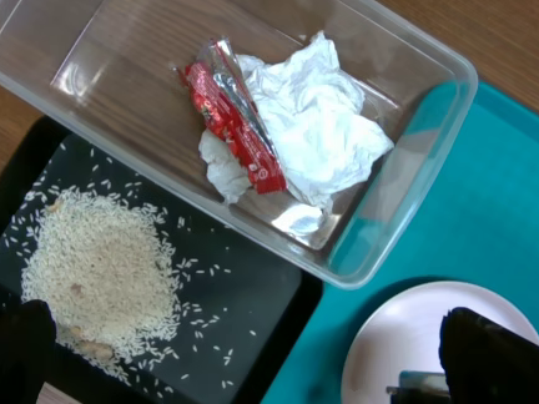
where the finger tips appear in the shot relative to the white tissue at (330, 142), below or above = Below.
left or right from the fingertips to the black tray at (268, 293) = Right.
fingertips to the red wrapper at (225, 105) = 248 millimeters.
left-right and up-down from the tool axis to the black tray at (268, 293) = 17 millimeters to the right, then 178 millimeters down.
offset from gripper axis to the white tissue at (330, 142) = 68 millimeters to the right, then 52 millimeters down.
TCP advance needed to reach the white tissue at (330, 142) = 256 millimeters.
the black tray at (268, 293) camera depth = 363 millimeters.
